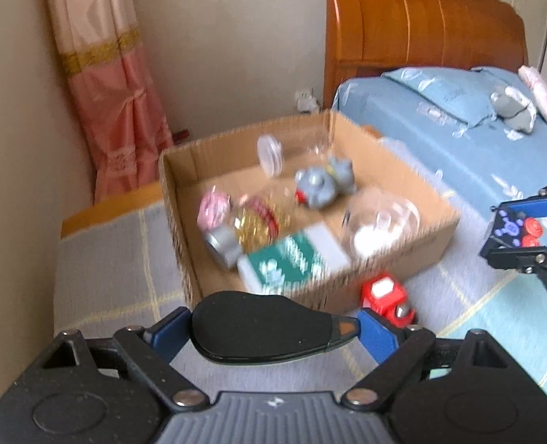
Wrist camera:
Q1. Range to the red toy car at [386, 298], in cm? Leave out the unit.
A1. 21.6

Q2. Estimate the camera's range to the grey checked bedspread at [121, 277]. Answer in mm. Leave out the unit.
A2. 293

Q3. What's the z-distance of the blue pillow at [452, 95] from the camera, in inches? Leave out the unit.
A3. 32.7

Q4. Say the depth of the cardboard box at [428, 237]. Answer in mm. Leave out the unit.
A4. 229

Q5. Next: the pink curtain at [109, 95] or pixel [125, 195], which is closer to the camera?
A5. pixel [125, 195]

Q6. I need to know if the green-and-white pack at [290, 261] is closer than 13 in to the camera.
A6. Yes.

